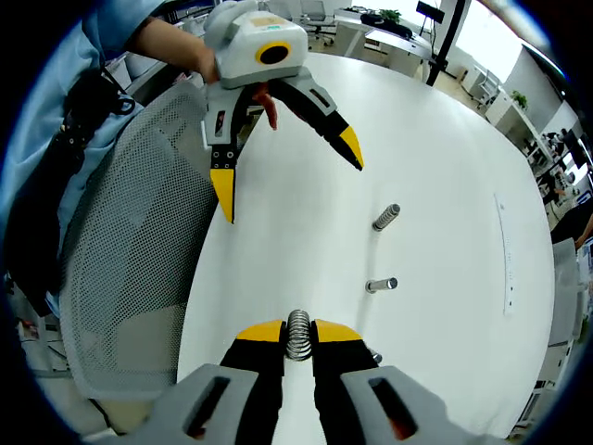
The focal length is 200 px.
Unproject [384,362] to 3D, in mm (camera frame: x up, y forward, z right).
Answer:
(-172, 192, 109)

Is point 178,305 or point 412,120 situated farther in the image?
point 412,120

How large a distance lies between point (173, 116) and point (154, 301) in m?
0.25

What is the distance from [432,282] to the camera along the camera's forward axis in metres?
0.23

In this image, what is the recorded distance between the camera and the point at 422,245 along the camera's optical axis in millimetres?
246

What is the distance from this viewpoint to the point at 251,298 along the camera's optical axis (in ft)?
0.72

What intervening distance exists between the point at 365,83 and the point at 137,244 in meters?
0.59

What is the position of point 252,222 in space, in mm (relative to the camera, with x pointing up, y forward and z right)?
(9, 251, -62)

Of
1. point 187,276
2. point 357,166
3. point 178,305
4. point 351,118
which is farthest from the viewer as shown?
point 351,118

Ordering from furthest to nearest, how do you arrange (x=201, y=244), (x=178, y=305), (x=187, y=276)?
(x=201, y=244) > (x=187, y=276) > (x=178, y=305)

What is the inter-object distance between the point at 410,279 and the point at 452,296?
0.09 meters

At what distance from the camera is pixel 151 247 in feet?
0.66

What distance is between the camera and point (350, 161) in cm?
19.8

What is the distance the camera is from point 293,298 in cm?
22.1

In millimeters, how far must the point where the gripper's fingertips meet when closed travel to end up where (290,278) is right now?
104

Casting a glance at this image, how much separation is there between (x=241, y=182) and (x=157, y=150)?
134 millimetres

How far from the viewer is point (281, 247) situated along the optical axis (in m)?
0.24

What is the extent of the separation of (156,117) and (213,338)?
29.3 cm

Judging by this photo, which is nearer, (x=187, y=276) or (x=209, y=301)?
(x=209, y=301)

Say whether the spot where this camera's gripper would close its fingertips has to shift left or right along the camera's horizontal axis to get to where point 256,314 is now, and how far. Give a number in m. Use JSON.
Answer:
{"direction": "left", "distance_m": 0.056}

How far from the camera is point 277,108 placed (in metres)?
0.33

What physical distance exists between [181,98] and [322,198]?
25.0 centimetres

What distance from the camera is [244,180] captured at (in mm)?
273

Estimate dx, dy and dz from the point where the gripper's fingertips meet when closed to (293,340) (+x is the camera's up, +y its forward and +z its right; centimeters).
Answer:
(0.2, -3.1, -0.8)

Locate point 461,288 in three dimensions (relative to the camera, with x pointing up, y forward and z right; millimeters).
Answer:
(-95, 223, 259)

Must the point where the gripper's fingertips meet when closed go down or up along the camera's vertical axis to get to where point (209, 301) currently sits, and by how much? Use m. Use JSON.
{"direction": "down", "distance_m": 0.028}

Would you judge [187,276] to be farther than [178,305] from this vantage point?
Yes
